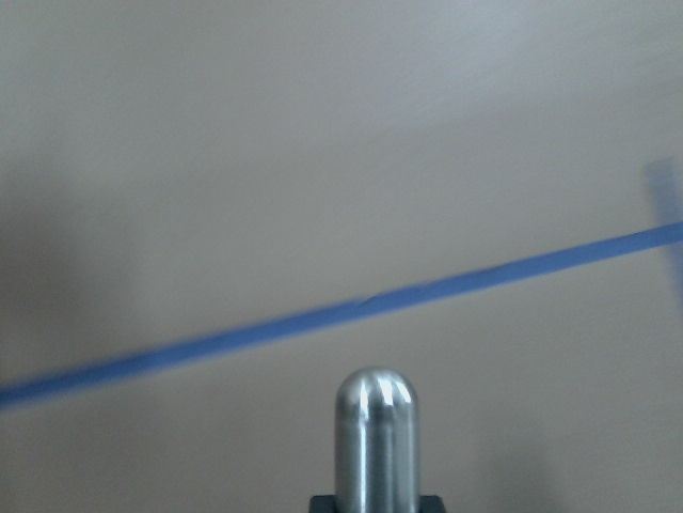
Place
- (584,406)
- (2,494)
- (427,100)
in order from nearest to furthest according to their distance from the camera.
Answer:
(2,494) < (584,406) < (427,100)

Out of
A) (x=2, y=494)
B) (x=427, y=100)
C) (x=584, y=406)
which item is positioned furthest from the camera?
(x=427, y=100)

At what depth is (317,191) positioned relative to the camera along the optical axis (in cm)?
24.8

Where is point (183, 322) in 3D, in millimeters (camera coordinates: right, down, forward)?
(-73, 29, 229)

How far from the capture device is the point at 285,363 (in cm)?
23.0

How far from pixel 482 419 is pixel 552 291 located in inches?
2.89

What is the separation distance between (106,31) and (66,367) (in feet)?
0.55

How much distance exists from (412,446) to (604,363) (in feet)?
0.47

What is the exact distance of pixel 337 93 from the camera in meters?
0.26

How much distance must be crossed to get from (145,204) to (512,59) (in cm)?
20.9

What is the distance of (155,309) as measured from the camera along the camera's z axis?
0.750 ft

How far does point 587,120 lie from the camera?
0.27 metres

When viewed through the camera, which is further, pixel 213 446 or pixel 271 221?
pixel 271 221

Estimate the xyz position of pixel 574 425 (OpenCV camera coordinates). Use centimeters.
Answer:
(11.2, 8.0, 23.9)

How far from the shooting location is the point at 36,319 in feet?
0.73

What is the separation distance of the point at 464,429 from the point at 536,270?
87 mm

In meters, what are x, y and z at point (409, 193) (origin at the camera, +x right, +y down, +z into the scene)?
(0.034, -0.033, 0.253)

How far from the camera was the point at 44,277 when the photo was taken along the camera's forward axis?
0.23m

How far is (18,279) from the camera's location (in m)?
0.23

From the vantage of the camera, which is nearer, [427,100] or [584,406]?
[584,406]

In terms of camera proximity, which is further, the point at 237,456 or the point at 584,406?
the point at 584,406

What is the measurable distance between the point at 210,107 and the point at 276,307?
0.11m

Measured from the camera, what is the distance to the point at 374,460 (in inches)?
5.72
